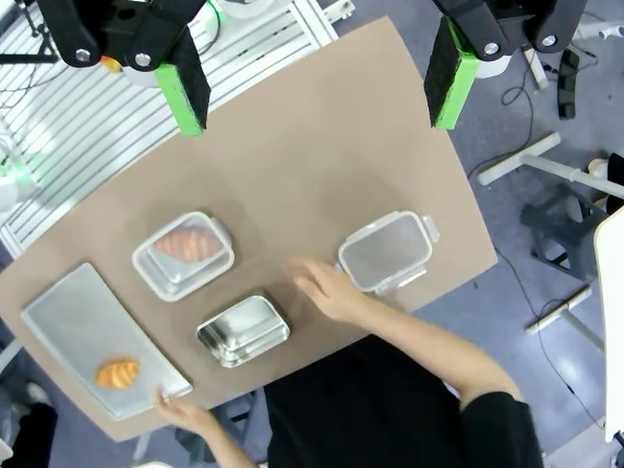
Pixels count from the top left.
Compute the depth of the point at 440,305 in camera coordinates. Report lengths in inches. ~76.4 inches
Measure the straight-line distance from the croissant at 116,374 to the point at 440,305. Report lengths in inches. ~62.0 inches
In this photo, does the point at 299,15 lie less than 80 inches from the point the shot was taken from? yes
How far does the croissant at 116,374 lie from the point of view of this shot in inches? ~33.6 inches
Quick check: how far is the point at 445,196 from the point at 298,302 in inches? ~15.4 inches
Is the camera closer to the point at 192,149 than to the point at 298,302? yes
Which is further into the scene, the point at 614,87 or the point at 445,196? the point at 614,87
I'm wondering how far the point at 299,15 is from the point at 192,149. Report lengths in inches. ~14.9 inches
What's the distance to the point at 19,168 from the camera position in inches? ~32.7 inches
